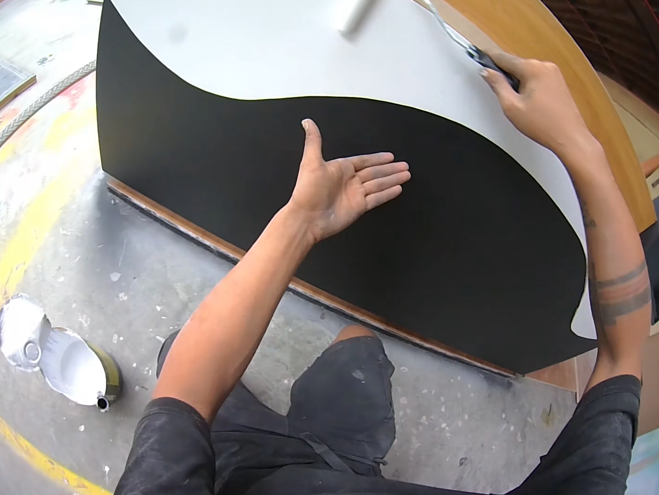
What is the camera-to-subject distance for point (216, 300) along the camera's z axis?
29.7 centimetres

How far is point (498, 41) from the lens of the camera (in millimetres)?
262

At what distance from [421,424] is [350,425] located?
0.553 metres

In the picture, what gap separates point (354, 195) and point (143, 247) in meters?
0.699

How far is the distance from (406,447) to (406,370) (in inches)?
11.64

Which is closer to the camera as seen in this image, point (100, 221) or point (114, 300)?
point (114, 300)

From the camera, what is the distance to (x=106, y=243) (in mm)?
670

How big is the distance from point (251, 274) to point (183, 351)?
117 mm

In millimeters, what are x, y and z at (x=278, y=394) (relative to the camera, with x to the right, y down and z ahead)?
(-148, 417, 732)

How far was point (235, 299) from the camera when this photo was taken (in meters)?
0.299

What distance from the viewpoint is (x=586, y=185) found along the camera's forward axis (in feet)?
0.610

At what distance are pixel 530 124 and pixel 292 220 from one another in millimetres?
280

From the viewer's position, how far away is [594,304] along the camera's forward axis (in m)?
0.214

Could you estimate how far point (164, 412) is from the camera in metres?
0.214

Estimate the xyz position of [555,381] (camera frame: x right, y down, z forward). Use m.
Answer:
(1.648, 0.986, 1.433)

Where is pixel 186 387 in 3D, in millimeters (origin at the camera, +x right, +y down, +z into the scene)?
(-153, 147, 250)

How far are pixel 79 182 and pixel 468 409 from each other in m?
1.757

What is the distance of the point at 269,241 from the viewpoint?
0.325 m

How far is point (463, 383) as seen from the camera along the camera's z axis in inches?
41.18
